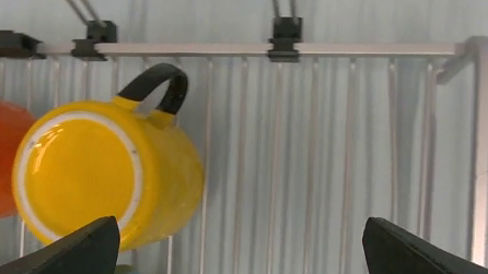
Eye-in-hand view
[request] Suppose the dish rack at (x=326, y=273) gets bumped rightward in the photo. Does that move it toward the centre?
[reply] No
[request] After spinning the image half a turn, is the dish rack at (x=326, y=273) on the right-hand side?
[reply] No
